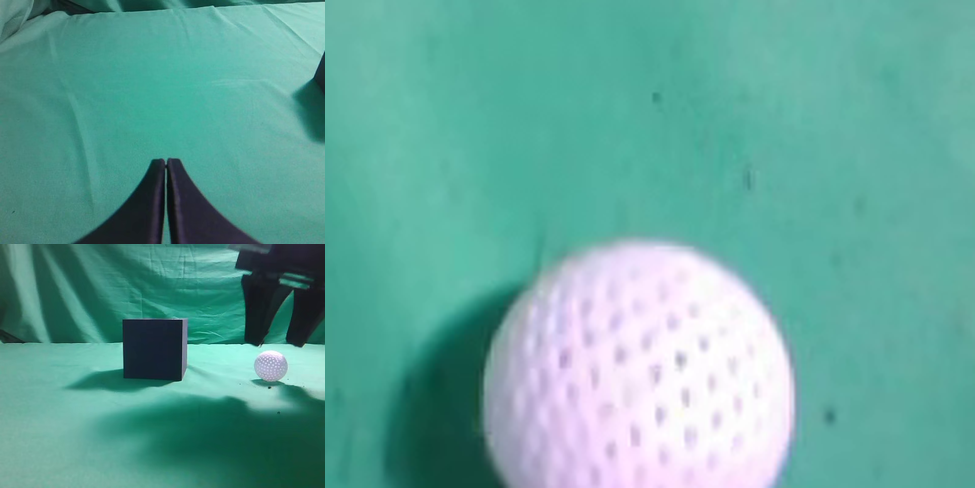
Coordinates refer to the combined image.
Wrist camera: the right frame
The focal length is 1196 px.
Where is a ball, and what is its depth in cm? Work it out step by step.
Location: (639, 394)
Edge pixels: (482, 401), (795, 401)
Size in pixels = 795 − 482 = 313 px
True size ≈ 4.1 cm
Depth = focal length × true size ÷ size in pixels = 1196 × 4.1 ÷ 313 = 15.7 cm
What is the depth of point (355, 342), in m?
0.183
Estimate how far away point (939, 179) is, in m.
0.175
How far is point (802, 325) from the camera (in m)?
0.178
